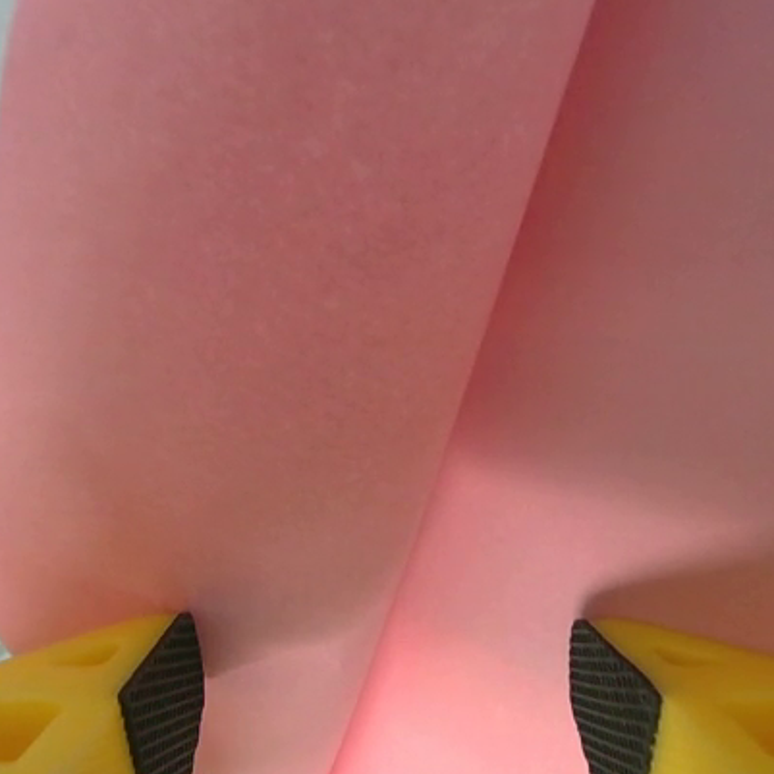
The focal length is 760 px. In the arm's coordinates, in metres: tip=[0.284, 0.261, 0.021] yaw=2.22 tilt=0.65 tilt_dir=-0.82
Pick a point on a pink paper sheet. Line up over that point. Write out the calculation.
Pink paper sheet: pixel (275, 126)
Spot straight below the gripper: (457, 577)
Gap right in the image ≈ -0.014 m
Gap up in the image ≈ 0.061 m
Image right, in the arm's axes = (cos(yaw), sin(yaw)) = (cos(2.22), sin(2.22)) = (-0.605, 0.797)
Image up, in the arm's axes = (-sin(yaw), cos(yaw)) = (-0.797, -0.605)
Move = gap right × image right + gap up × image up = -0.014 × (-0.605, 0.797) + 0.061 × (-0.797, -0.605) = (-0.040, -0.048) m
Goal = tip + move = (0.284, 0.261) + (-0.040, -0.048) = (0.244, 0.213) m
Length of the move = √((-0.040)² + (-0.048)²) = 0.062 m
Lined up to begin with (within 0.02 m)? 0.062 ≥ 0.02, so no
